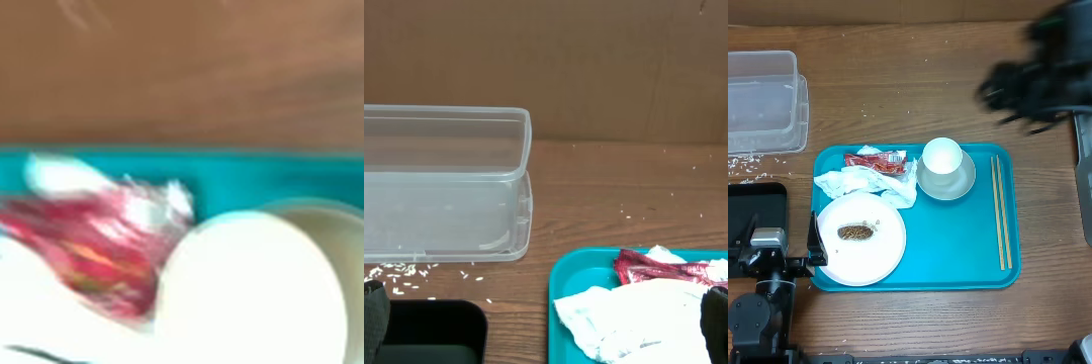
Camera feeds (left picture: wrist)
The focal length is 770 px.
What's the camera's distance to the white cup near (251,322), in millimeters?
About 271 mm.

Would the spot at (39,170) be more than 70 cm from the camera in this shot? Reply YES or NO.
NO.

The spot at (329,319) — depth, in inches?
About 10.1 in.

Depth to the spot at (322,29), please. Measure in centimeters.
About 35.0 cm.

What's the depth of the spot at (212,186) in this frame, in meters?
About 0.378 m.

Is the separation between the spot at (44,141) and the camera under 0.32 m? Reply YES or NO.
NO.

